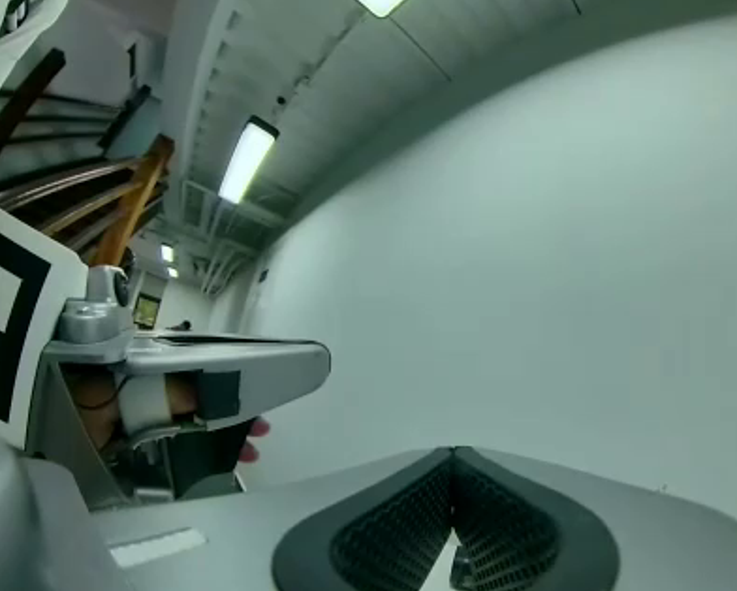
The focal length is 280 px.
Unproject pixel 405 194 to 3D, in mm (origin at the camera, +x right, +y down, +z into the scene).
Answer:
(143, -429, 1178)

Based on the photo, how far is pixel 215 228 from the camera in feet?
13.782

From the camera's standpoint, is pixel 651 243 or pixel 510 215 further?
pixel 510 215

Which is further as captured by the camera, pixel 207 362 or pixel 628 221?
pixel 628 221

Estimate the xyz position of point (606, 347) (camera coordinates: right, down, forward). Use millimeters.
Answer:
(407, 91, 376)

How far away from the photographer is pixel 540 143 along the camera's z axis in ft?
2.118

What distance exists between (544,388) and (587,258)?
0.279m

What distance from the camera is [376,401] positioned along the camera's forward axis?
883mm

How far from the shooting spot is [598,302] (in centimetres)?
41.0

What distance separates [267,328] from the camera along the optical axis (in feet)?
7.817

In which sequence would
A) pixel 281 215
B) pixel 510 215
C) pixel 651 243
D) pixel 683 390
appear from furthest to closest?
pixel 281 215 → pixel 510 215 → pixel 651 243 → pixel 683 390

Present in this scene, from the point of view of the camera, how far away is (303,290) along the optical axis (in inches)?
73.37

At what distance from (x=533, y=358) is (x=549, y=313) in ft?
0.329

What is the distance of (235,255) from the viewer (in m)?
4.957

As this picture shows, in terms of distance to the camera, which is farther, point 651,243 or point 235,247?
point 235,247

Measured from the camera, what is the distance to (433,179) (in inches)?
40.92

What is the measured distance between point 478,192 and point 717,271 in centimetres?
66.1

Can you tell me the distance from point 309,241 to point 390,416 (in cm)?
161.0

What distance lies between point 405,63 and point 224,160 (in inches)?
85.23

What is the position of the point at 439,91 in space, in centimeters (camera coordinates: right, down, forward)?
(32.1, -111.9, 134.1)

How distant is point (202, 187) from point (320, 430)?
3.180 meters

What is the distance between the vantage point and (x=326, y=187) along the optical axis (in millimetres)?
2348

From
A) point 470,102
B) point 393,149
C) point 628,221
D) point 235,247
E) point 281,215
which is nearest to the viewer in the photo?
point 628,221
